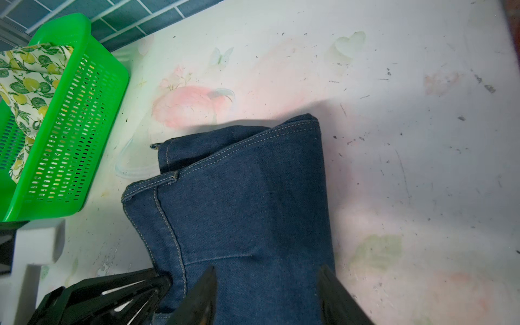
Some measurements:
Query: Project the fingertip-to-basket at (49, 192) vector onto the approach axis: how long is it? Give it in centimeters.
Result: 20.2 centimeters
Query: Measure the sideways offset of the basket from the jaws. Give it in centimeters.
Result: left: 36.0 centimeters
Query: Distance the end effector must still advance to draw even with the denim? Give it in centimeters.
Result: 8.7 centimeters
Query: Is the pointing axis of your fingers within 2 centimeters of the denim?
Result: no
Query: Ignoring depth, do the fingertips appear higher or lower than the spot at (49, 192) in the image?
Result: lower
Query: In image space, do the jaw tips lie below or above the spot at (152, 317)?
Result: above
